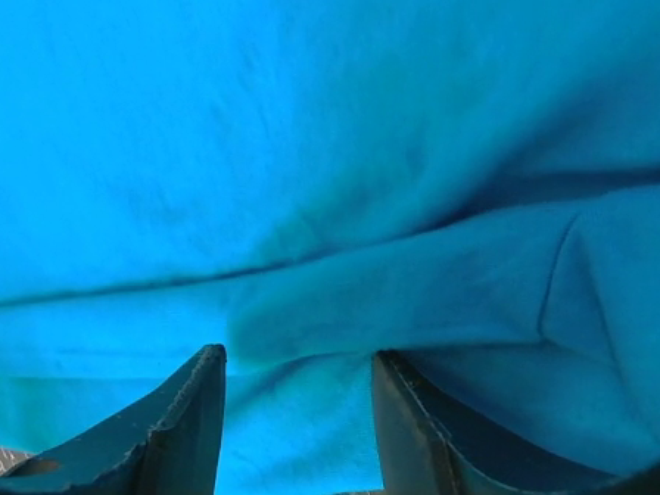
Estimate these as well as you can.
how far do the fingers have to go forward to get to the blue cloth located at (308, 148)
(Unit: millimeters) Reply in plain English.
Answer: Along the tool axis, the blue cloth located at (308, 148) sits beyond the tool tip by 34 millimeters.
